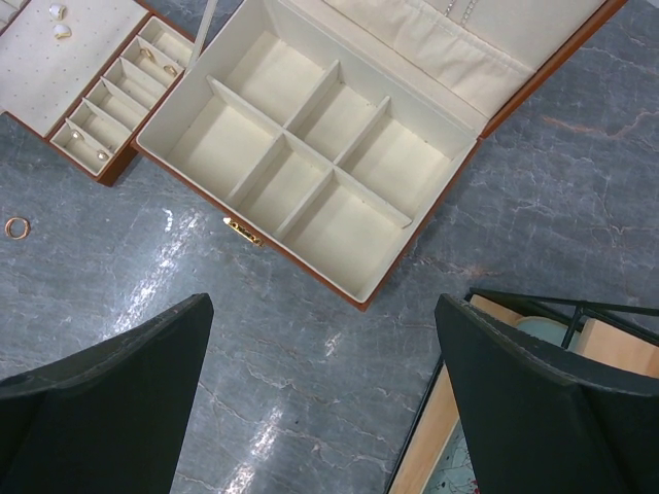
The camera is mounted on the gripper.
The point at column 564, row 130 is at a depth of 15.5 in.
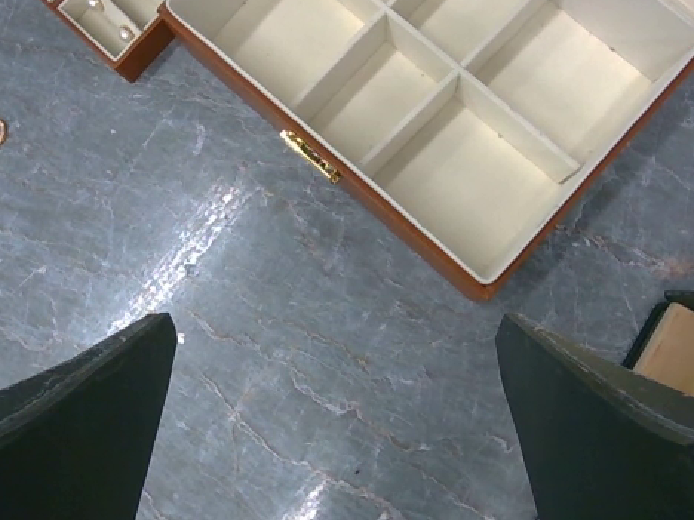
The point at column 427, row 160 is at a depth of 13.3 in.
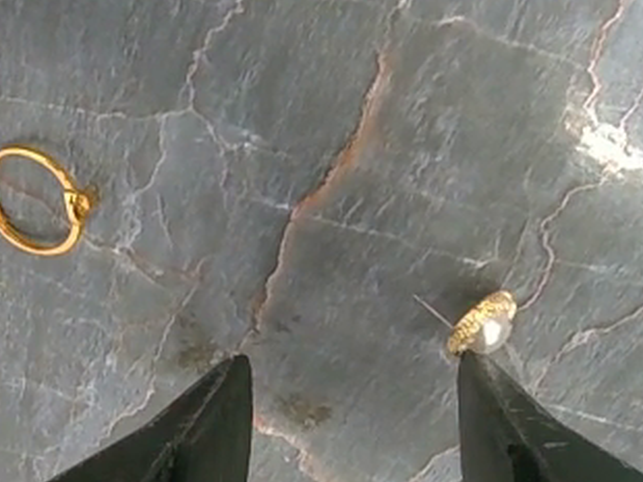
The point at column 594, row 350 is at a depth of 6.1 in.
